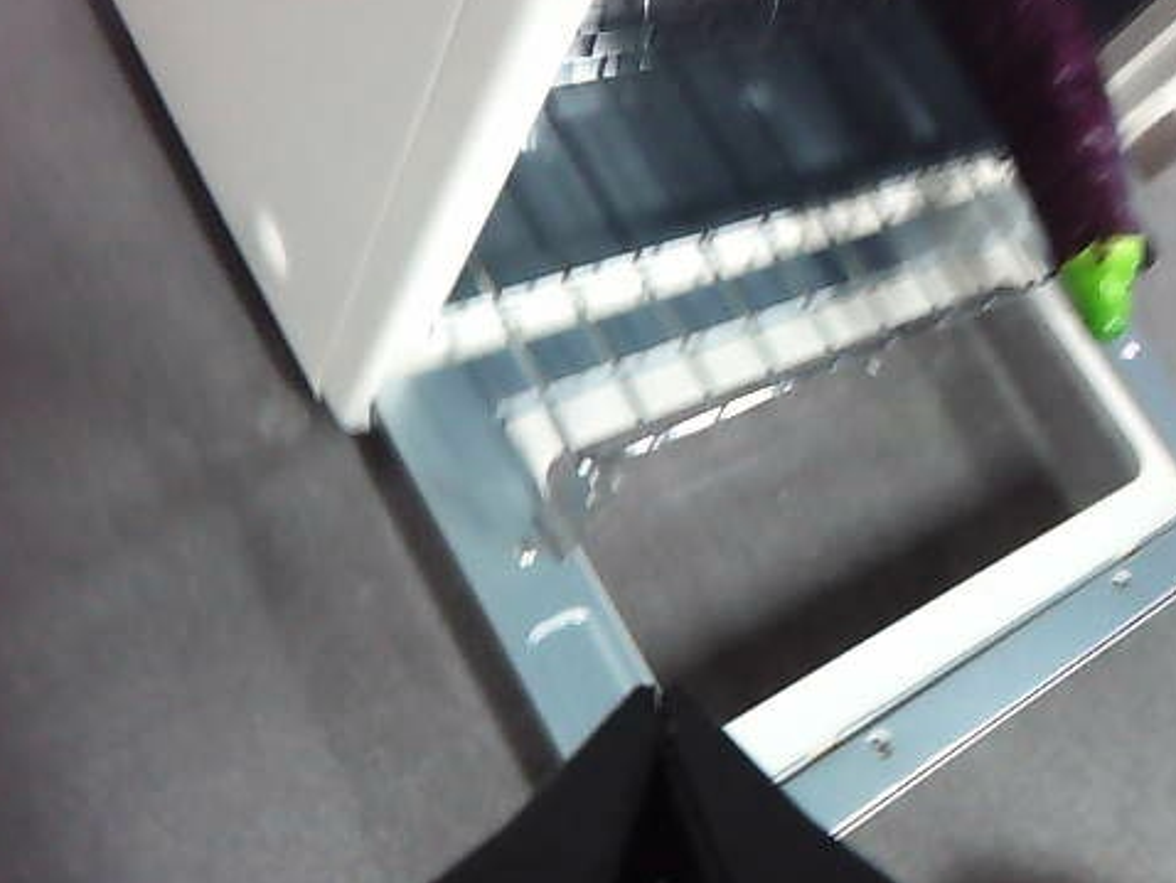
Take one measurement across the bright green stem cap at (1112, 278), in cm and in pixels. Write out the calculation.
Real size ≈ 2.5 cm
Edge pixels: (1093, 243), (1131, 312)
Size in pixels = √((1131 - 1093)² + (312 - 243)²) = 79 px
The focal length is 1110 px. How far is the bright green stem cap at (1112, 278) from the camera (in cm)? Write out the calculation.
Depth = focal length × real size / size in pixels = 1110 × 2.5 / 79 = 35.1 cm
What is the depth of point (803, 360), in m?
0.37
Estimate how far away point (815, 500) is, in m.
0.39
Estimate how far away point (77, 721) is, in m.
0.28
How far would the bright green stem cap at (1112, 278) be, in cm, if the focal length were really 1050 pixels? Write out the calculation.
Depth = focal length × real size / size in pixels = 1050 × 2.5 / 79 = 33.2 cm
